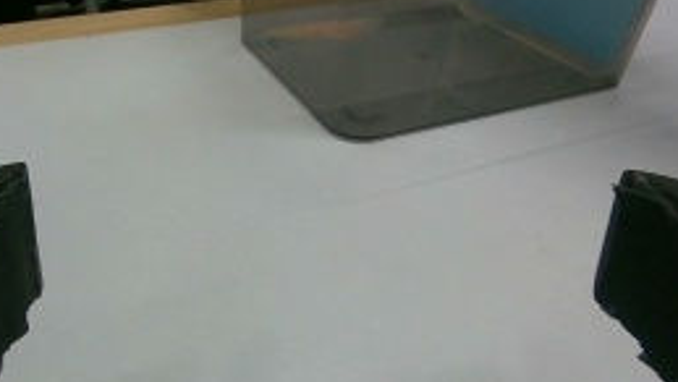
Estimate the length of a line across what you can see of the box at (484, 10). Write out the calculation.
Real span ≈ 25.4 cm
Edges: (244, 10), (650, 10)
Apparent span = 650 - 244 = 406 px
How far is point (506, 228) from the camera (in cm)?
26.0
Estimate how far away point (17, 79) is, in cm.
36.1
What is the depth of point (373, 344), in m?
0.206
